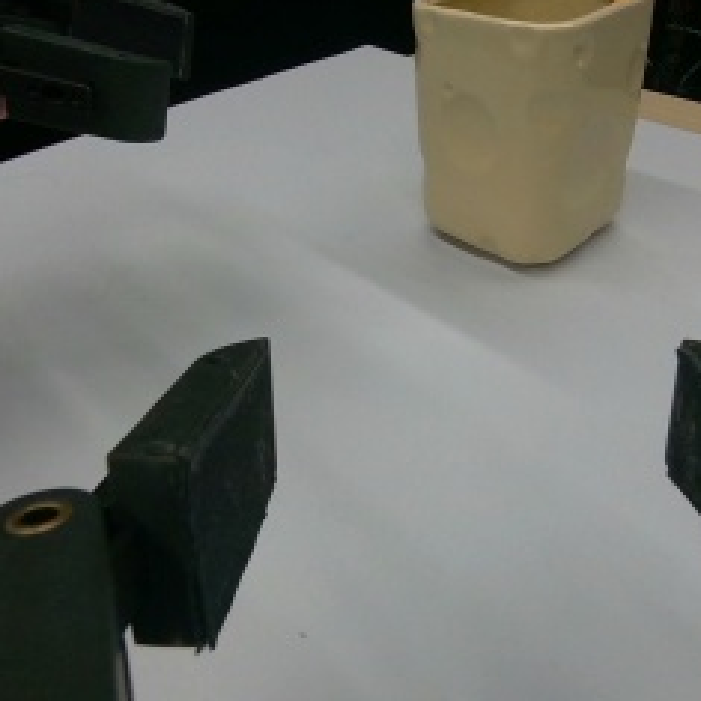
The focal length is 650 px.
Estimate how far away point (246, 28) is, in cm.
75.5
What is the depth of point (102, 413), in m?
0.246
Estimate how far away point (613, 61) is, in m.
0.254
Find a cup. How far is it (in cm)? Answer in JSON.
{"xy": [529, 120], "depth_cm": 25.0}
